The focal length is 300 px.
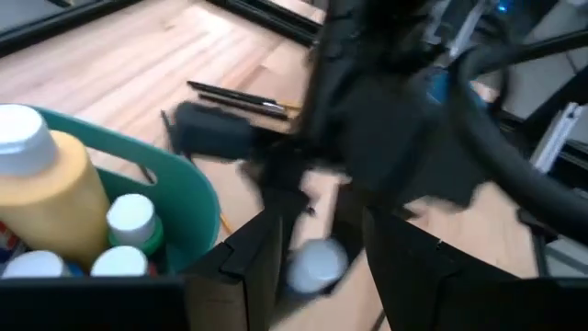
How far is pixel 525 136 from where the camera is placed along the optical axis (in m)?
0.53

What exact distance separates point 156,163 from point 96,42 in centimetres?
34.5

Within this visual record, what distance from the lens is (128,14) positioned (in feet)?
1.61

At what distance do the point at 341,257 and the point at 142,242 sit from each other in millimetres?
131

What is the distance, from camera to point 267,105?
0.43 m

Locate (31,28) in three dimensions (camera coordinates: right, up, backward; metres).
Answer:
(-0.349, 0.183, -0.389)

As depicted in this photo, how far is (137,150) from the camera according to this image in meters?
0.20

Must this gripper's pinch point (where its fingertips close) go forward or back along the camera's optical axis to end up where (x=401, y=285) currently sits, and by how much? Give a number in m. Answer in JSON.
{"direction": "back", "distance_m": 0.035}

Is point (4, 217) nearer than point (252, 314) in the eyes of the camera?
No

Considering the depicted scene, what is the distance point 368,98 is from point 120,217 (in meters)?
0.16

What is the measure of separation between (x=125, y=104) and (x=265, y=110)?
0.18 meters

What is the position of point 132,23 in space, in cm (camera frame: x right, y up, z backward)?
(-26.6, 23.5, -47.9)

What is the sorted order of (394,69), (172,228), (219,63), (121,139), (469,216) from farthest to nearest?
(219,63) > (469,216) > (172,228) > (121,139) > (394,69)

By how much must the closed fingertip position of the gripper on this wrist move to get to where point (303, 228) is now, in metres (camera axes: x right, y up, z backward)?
(-0.002, -0.048, -0.220)

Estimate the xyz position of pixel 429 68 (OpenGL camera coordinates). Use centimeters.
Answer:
(6.0, 4.5, -13.4)

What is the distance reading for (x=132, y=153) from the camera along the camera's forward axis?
0.20 metres

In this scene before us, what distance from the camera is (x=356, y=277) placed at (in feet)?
1.02

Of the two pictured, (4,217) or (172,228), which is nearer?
(4,217)

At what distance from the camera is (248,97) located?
17.01 inches

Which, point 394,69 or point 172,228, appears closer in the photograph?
point 394,69

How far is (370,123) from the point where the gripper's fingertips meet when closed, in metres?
0.05

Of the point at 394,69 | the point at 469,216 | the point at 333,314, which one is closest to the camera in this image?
the point at 394,69

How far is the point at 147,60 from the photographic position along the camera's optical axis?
433mm

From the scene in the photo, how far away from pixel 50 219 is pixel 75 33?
399 mm

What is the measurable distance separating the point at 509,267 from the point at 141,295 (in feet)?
1.49

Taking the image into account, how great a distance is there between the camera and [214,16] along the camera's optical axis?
21.89 inches

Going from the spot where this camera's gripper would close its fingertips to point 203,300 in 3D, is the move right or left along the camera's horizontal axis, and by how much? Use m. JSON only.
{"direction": "left", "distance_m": 0.023}
